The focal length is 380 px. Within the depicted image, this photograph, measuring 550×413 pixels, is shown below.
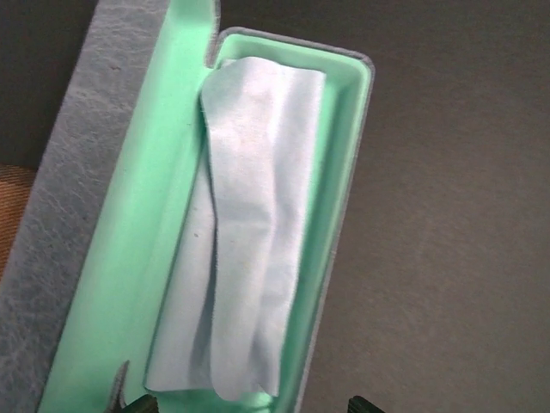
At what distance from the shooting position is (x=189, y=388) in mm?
146

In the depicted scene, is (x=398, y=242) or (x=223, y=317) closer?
(x=223, y=317)

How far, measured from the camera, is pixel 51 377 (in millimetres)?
75

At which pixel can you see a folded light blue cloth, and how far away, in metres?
(251, 214), 0.148 metres

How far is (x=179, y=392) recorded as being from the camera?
14.6 cm

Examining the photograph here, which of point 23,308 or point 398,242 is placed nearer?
point 23,308

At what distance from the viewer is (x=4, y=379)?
0.237 ft

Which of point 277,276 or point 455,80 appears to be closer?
point 277,276

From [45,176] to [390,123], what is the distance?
0.467 feet

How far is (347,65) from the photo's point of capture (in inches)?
6.13

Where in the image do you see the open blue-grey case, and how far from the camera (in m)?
(49,258), 0.076 m

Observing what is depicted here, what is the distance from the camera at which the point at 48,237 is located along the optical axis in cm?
7.6

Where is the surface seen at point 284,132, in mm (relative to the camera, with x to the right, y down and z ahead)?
(3, -31, 157)

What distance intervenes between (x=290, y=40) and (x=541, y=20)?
12.5 centimetres

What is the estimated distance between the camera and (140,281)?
5.25 inches

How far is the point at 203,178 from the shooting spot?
0.479 ft

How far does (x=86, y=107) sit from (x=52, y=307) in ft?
0.14

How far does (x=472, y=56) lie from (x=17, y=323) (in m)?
0.20

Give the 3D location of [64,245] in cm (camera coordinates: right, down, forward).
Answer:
(-4.5, 0.8, 7.6)
